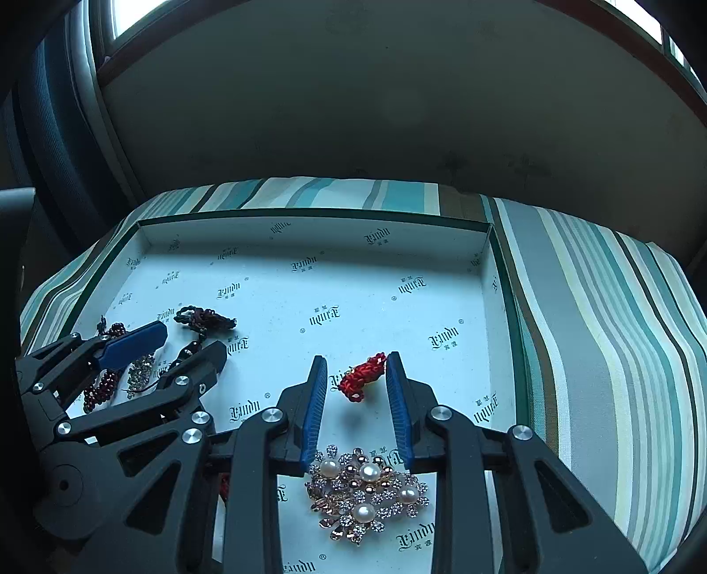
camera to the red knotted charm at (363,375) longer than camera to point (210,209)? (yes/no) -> no
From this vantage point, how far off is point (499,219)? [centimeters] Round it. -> About 25 centimeters from the camera.
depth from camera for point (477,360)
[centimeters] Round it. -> It's 14 centimeters away.
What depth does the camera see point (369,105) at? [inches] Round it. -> 16 inches, roughly.
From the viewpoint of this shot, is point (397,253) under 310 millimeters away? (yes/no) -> yes
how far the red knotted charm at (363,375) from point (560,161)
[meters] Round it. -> Approximately 0.60 meters.
